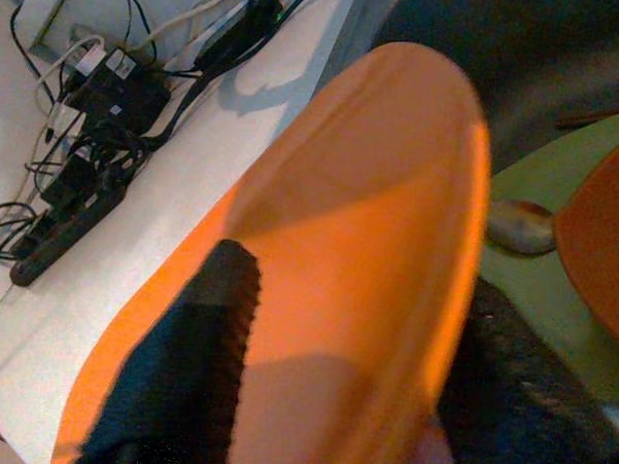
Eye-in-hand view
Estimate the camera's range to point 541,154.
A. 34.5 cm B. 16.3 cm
A.
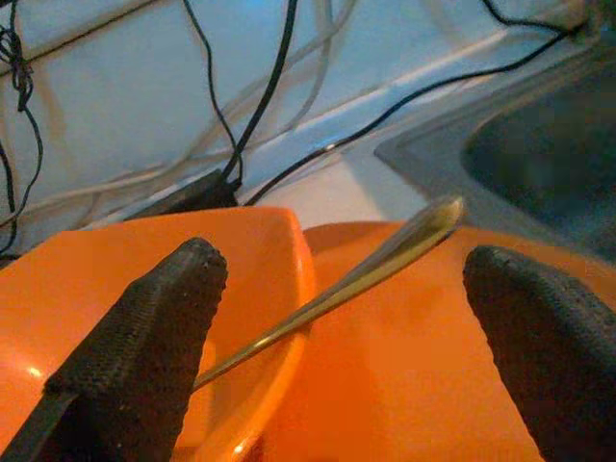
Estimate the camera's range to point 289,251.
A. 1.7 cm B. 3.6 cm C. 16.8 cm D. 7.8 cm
C.
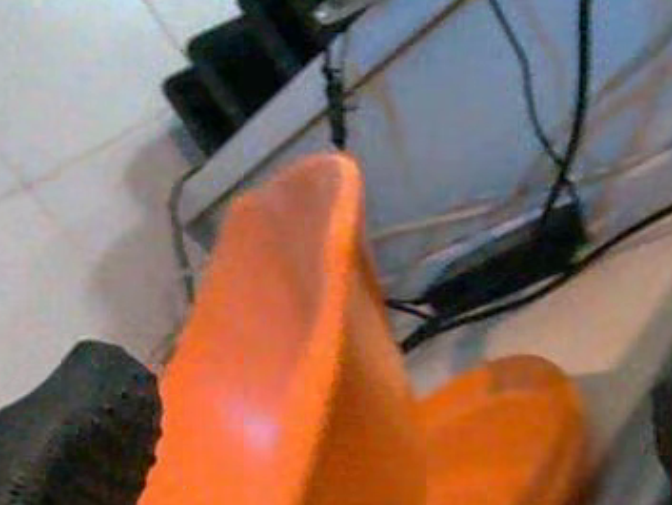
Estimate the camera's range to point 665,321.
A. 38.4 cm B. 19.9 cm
A.
